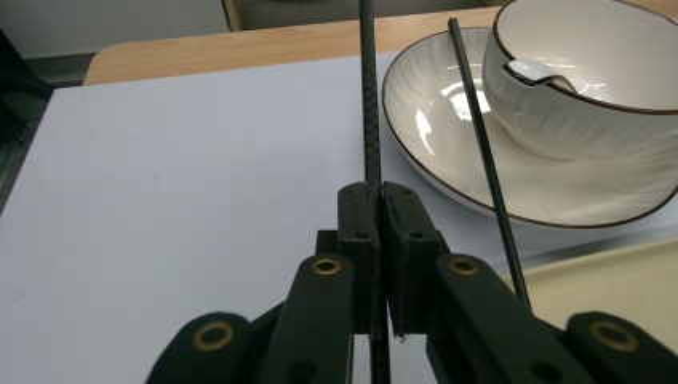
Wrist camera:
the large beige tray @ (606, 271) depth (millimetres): 182
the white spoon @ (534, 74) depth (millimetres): 148
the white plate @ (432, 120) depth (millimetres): 243
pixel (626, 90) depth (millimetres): 216
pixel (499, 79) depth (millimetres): 187
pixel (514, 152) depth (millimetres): 226
